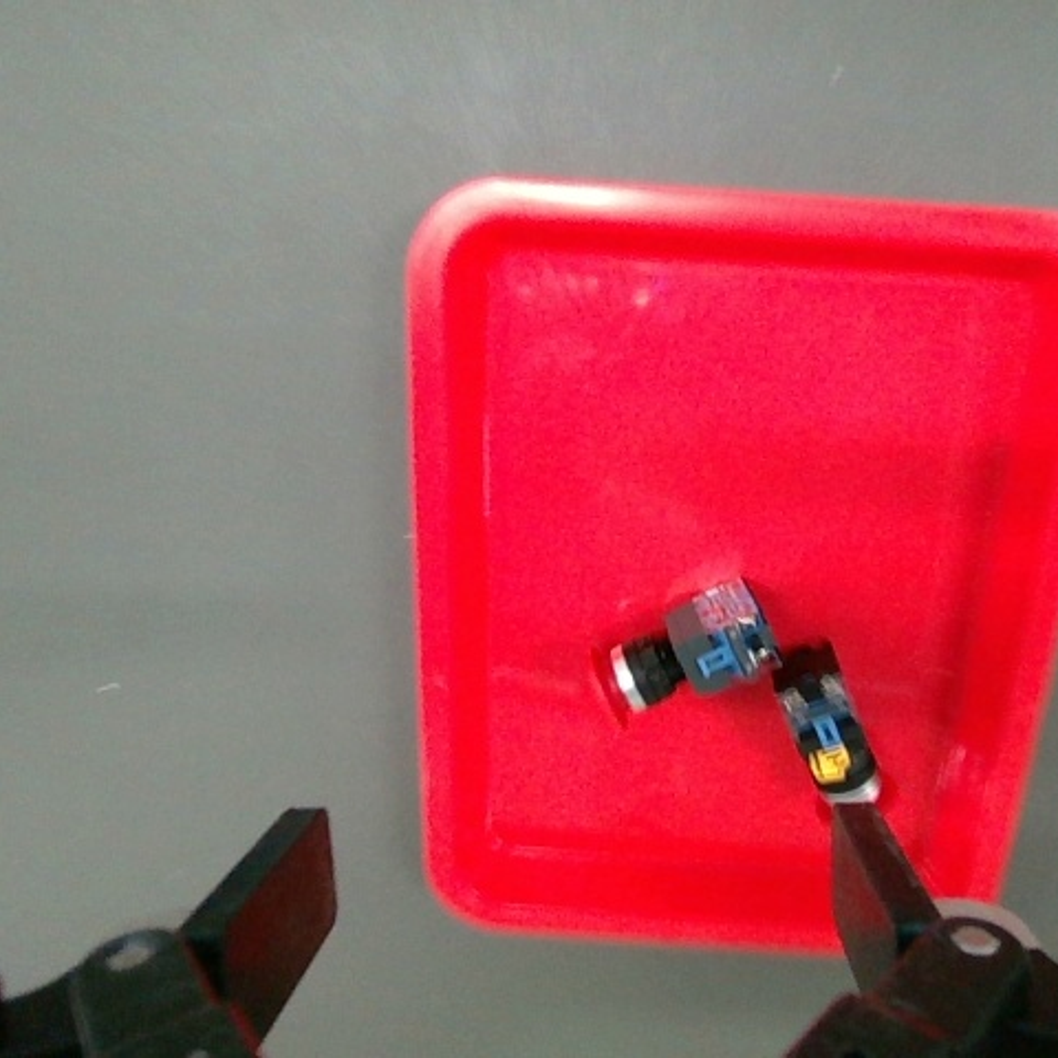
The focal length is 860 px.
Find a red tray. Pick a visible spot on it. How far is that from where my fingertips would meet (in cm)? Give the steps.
Where the fingertips would meet: pixel (585, 861), depth ≈ 16.4 cm
Red tray: pixel (836, 402), depth ≈ 34.8 cm
Ahead = object depth − fingertip depth = 34.8 − 16.4 = 18.4 cm
Right of the fingertips ≈ 9.1 cm
Down from the fingertips ≈ -11.8 cm
Straight-line distance = √(ahead² + right² + down²) = √(18.4² + 9.1² + (-11.8)²) = 23.7 cm
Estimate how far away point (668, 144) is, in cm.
32.1
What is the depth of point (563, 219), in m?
0.317
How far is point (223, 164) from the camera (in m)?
0.329
